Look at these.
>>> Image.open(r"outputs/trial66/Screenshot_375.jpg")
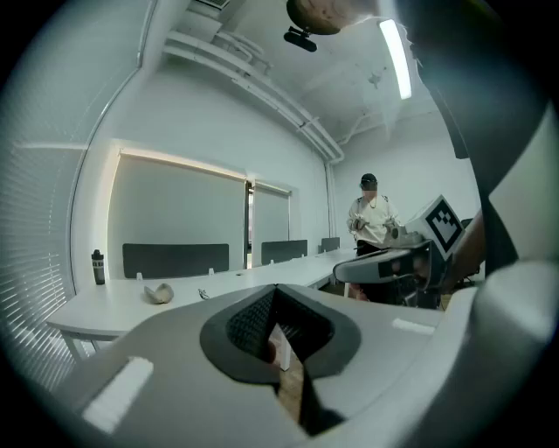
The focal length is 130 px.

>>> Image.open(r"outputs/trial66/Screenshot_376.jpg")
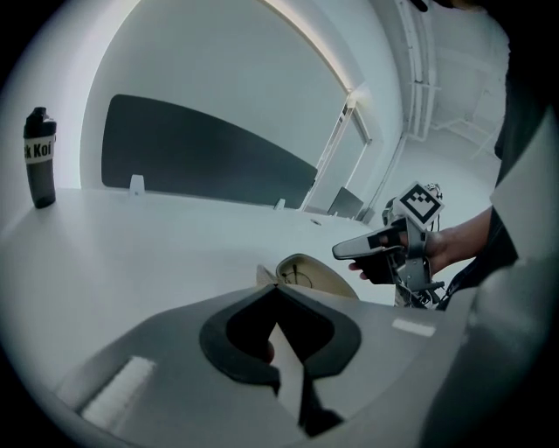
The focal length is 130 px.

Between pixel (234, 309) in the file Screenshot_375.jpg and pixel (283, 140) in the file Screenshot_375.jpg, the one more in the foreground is pixel (234, 309) in the file Screenshot_375.jpg.
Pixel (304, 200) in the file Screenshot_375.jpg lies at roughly 2.02 m from the camera.
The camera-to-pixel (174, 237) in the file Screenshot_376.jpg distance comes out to 0.21 m.
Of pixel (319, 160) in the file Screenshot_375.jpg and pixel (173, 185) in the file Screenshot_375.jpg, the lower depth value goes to pixel (173, 185) in the file Screenshot_375.jpg.
